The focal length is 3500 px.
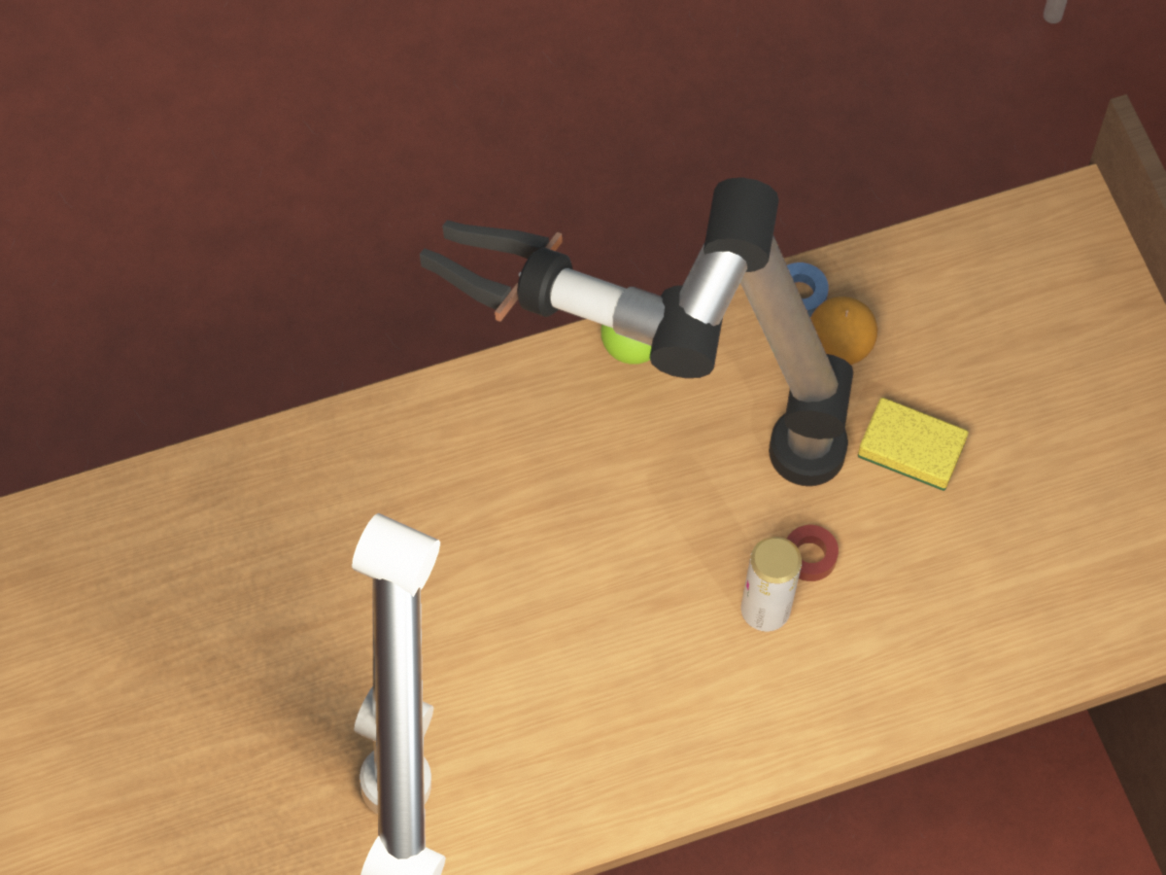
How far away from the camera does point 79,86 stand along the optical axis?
16.413 ft

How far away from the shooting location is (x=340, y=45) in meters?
5.050

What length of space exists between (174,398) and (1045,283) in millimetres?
1389

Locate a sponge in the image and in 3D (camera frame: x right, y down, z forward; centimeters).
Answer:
(912, 443), at (35.7, 0.7, 379.2)

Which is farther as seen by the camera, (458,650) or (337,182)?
(337,182)

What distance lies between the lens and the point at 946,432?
3.800 metres

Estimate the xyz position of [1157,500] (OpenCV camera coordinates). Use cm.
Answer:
(62.5, 6.8, 380.5)

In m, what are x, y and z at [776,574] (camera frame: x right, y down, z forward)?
(0.199, 0.140, 3.601)

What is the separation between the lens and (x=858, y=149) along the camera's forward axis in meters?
5.006

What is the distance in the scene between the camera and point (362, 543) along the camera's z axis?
3.108 m

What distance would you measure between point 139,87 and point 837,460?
1618 millimetres

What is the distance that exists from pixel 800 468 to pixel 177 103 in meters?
1.559

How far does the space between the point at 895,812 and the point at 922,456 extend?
0.906 m

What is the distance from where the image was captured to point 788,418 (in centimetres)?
367.2

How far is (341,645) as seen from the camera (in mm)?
3693

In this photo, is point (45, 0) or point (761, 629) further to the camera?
point (45, 0)

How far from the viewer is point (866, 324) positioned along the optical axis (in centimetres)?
381.4
